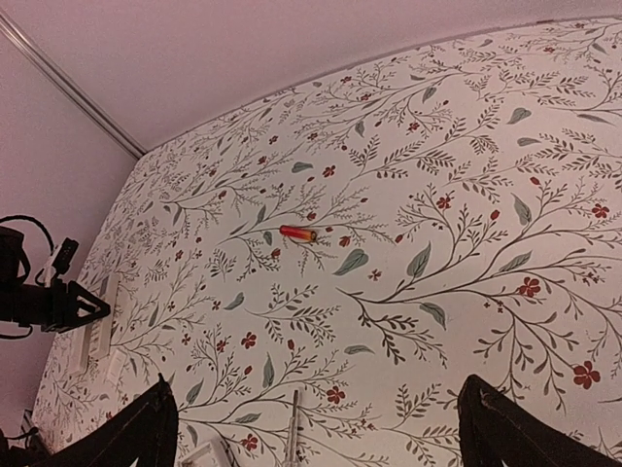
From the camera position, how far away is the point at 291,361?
0.867ft

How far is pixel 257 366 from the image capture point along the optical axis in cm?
27.7

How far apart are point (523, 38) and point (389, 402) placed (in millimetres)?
461

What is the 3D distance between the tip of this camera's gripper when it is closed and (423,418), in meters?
0.140

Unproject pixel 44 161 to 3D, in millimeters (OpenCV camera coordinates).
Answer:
(-637, -168, 597)

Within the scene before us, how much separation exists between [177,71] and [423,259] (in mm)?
600

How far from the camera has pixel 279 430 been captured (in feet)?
0.762

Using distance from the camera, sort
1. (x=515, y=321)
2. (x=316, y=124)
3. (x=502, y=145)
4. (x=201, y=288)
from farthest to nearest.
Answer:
1. (x=316, y=124)
2. (x=201, y=288)
3. (x=502, y=145)
4. (x=515, y=321)

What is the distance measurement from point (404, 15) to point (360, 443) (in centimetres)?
53.5

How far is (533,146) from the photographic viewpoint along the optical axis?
25.2cm

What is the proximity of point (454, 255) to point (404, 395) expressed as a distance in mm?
112

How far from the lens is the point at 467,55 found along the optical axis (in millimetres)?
365

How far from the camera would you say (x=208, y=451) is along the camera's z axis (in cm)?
24.4

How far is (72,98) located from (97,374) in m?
0.679

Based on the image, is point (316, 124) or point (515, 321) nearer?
point (515, 321)

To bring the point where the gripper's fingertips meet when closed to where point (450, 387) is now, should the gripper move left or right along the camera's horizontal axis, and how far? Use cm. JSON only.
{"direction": "right", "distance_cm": 9.1}

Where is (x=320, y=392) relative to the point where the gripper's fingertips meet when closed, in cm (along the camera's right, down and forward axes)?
(0.4, 7.1, 14.3)

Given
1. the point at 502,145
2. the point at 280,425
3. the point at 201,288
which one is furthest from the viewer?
the point at 201,288

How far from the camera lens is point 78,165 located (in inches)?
26.71

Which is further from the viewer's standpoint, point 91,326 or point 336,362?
point 91,326

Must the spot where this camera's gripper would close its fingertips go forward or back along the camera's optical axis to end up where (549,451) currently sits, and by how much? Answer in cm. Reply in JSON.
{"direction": "back", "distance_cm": 4.6}

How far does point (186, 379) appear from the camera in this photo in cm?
30.7

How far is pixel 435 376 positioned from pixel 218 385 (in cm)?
19.9

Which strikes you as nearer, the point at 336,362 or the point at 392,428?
the point at 392,428

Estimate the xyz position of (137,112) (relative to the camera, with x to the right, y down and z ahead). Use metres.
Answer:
(-0.427, -0.291, 0.697)

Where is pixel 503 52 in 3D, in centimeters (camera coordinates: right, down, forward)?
(24.7, -23.2, 33.6)

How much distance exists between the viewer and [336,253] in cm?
30.2
